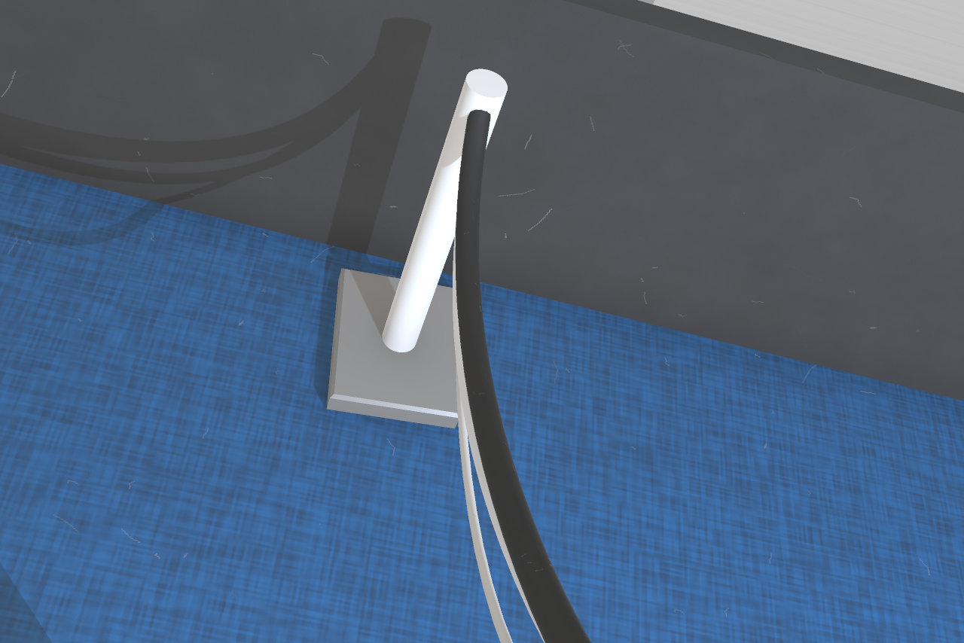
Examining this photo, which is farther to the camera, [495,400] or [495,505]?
[495,400]

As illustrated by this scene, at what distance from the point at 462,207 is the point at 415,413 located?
17.7cm

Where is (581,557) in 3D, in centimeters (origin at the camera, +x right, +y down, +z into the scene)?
(5.7, 13.5, 72.9)

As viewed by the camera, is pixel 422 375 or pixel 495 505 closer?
pixel 495 505

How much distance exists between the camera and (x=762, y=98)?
2.350ft

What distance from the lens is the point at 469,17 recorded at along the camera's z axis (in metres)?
0.692

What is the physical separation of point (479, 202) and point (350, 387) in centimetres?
17.5

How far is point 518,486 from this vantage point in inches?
17.60

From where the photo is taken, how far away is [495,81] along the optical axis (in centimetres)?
63.0

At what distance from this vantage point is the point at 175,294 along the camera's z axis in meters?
0.772

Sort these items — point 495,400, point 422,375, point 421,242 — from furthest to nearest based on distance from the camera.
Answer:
point 422,375 > point 421,242 > point 495,400

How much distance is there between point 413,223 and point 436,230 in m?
0.123

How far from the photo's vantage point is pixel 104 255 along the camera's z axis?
77.7 centimetres

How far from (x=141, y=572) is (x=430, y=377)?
20.6 cm

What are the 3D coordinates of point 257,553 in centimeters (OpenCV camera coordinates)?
(-12.0, 12.4, 67.6)

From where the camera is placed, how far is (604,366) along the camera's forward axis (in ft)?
2.716

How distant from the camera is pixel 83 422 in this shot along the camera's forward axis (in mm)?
699

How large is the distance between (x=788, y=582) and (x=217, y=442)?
345mm

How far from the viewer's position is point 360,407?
2.443ft

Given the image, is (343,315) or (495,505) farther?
(343,315)

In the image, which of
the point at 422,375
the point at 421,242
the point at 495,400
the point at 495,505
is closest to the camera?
the point at 495,505

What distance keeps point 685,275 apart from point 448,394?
0.182m

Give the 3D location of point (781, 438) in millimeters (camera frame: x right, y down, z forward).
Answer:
(195, 76, 828)
